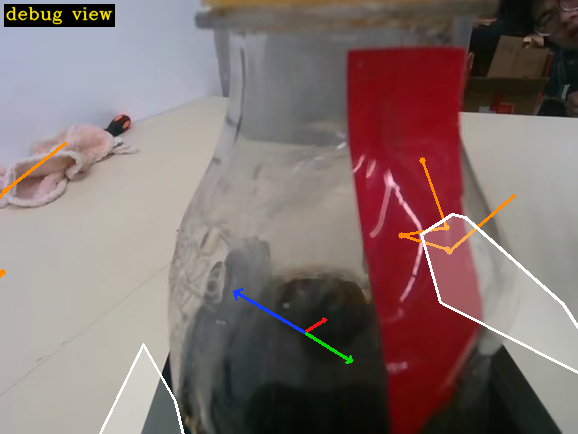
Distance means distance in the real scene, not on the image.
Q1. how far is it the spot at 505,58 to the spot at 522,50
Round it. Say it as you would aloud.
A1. Six centimetres.

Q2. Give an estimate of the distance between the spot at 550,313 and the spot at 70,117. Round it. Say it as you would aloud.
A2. Sixty-five centimetres.

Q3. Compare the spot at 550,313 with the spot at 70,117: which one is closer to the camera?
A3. The spot at 550,313.

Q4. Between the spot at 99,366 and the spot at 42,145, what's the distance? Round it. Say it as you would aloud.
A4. Forty-three centimetres.

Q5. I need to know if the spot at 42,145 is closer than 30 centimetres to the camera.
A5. No.

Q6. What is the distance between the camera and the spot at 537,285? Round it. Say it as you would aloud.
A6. Twenty-five centimetres.

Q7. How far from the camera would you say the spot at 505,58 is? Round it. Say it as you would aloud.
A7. One hundred forty centimetres.

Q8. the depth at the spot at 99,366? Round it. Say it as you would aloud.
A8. Twenty-one centimetres.

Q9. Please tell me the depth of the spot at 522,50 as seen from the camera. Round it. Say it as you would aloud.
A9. One hundred thirty-seven centimetres.

